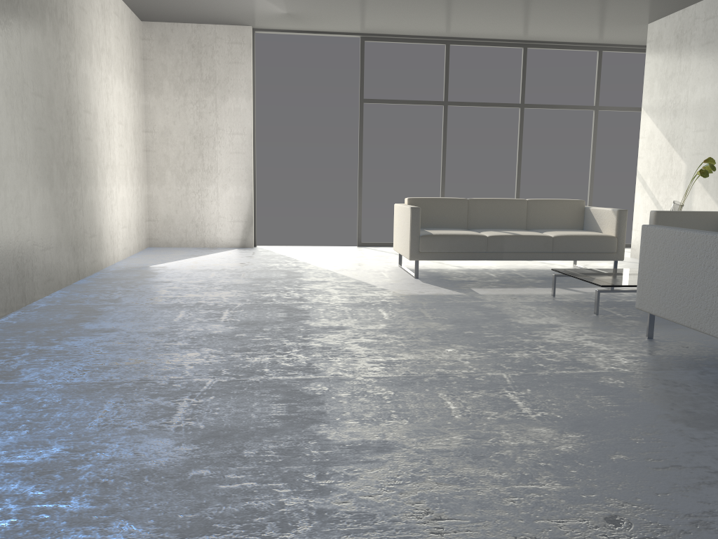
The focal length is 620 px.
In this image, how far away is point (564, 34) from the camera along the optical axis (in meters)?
7.12

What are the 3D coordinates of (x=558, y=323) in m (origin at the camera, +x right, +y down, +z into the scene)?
(1.14, 0.31, 3.56)

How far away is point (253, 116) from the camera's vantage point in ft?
23.7

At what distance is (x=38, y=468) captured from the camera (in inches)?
66.7

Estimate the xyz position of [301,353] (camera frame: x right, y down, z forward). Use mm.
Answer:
(-267, 387, 2870)

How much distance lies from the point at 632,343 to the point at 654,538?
1.89 metres

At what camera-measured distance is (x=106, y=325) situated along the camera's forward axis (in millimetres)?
3356

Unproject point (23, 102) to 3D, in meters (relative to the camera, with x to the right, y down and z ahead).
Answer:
(-2.04, -1.01, 3.78)

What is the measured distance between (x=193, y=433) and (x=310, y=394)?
1.67 ft

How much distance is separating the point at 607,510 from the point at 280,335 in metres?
1.96

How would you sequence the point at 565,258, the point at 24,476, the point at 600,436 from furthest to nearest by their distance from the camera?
the point at 565,258 → the point at 600,436 → the point at 24,476

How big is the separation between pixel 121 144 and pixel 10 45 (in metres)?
2.44

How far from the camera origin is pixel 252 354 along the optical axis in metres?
2.83

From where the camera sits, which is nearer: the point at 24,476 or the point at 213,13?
the point at 24,476

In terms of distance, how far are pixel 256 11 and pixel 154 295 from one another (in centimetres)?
355

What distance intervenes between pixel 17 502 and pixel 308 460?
2.41 feet

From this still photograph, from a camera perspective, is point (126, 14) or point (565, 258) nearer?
point (565, 258)

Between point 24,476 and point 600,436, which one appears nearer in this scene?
point 24,476

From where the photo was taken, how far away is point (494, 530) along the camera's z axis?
1425 millimetres

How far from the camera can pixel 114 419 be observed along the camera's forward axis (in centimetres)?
205

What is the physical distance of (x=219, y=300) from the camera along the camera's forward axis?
409cm

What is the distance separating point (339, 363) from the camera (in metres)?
2.72

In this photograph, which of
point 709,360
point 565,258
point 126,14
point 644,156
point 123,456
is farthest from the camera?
point 644,156
